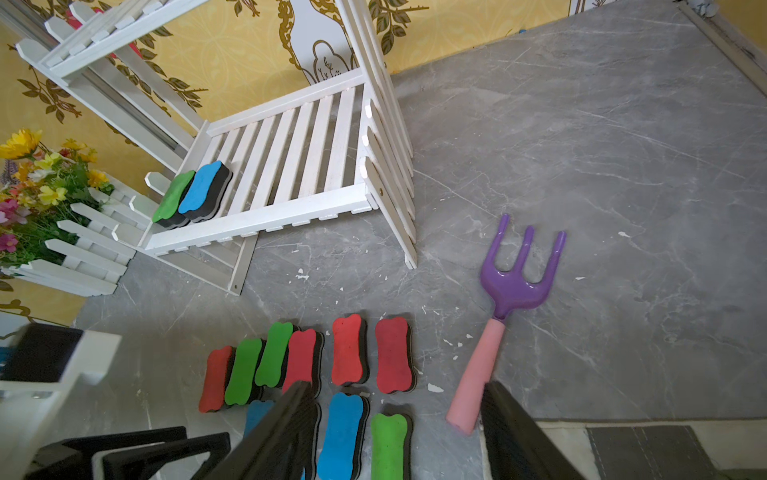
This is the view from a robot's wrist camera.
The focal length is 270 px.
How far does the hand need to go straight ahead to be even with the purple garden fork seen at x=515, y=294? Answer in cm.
Around 17.1cm to go.
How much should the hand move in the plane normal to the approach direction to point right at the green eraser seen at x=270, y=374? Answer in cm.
You'd move 14.4cm to the left and 18.2cm down.
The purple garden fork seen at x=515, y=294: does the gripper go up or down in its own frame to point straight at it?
Shift down.
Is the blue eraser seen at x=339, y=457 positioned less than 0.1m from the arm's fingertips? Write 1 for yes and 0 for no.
0
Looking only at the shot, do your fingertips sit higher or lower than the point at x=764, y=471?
In the shot, the fingertips appear higher than the point at x=764, y=471.
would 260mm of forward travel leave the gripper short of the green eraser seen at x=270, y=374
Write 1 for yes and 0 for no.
0
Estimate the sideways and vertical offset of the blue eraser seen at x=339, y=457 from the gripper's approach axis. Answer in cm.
You'd move 5.1cm to the left and 19.9cm down.
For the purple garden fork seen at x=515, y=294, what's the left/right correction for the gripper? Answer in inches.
About 5.1in to the right.
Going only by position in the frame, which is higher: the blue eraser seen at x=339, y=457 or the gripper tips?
In the frame, the gripper tips appear higher than the blue eraser seen at x=339, y=457.
